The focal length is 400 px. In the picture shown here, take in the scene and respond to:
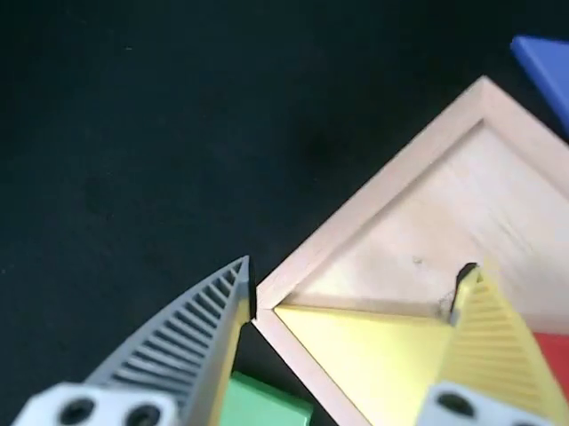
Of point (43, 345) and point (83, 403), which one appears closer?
point (83, 403)

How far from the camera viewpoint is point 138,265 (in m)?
0.177

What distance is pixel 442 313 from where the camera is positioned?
142 millimetres

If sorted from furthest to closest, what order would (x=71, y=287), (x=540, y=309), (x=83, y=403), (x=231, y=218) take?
1. (x=71, y=287)
2. (x=231, y=218)
3. (x=540, y=309)
4. (x=83, y=403)

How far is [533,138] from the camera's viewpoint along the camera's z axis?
0.434 ft

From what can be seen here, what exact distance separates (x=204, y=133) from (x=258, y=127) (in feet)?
0.079

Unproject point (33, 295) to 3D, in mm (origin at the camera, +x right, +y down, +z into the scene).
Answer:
(-114, 41, 192)

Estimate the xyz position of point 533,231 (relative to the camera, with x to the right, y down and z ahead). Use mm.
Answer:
(87, 8, 136)

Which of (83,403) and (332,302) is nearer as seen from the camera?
(83,403)

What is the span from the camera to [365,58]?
0.505ft

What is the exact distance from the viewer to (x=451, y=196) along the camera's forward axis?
14.3 centimetres

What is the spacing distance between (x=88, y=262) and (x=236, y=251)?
72mm

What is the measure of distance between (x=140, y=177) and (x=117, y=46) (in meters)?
0.061

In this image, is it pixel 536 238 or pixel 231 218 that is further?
pixel 231 218

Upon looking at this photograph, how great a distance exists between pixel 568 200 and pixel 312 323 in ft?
0.315

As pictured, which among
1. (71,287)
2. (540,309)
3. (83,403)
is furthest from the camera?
(71,287)

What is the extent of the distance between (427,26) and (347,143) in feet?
0.166

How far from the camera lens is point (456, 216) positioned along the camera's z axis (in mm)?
142

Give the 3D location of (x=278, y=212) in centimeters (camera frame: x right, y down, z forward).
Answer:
(0.2, 0.2, 16.0)

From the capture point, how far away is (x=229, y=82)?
6.64 inches

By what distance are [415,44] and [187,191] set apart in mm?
106

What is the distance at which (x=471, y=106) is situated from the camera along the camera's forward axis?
0.137 metres

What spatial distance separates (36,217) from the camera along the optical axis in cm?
19.3
